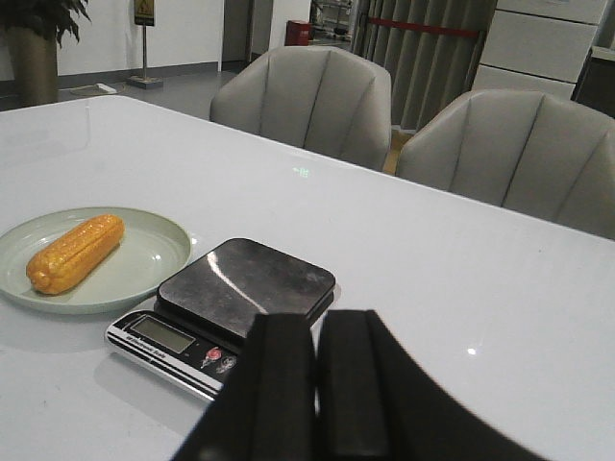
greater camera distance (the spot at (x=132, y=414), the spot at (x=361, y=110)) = spot at (x=361, y=110)
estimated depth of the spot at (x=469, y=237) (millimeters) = 716
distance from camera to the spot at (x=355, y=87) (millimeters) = 1190
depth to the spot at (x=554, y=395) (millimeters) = 440
